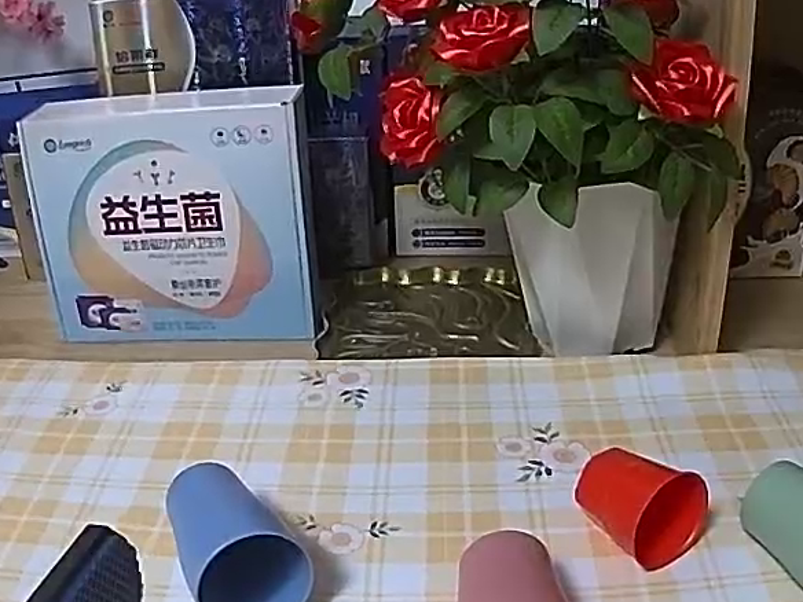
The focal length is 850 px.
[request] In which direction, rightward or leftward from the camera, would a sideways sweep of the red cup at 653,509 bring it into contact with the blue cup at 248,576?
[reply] leftward
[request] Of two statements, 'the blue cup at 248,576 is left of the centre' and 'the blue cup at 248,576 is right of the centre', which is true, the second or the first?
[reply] the first
